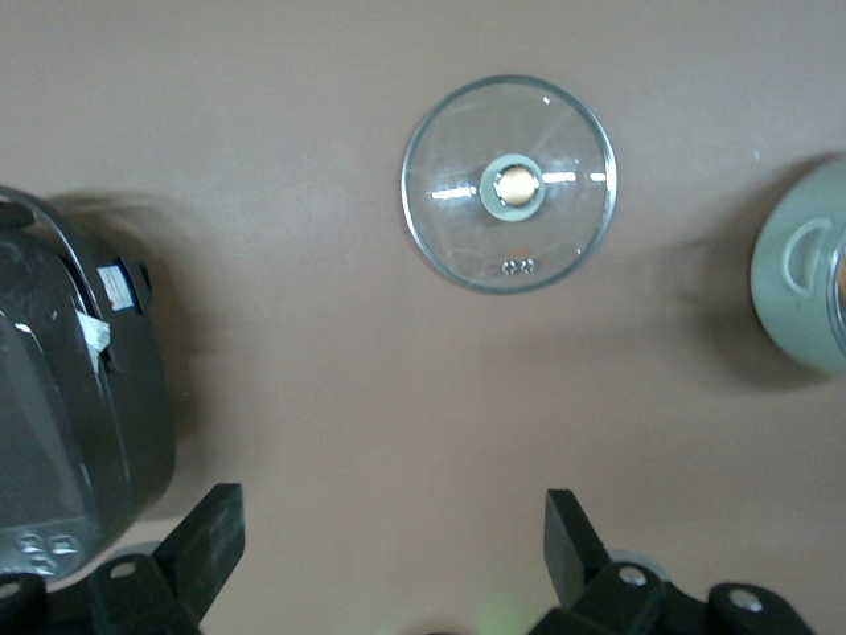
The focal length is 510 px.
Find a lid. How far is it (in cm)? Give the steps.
Pixel: (509, 171)
Edges: (508, 76), (508, 291)
Size in the image = 291 - 76 = 215 px
True size: about 23.8 cm
Depth = focal length * true size / size in the image = 510 * 23.8 / 215 = 56.5 cm
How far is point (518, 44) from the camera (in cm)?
55.5
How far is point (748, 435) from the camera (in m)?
0.63
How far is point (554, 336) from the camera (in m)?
0.61
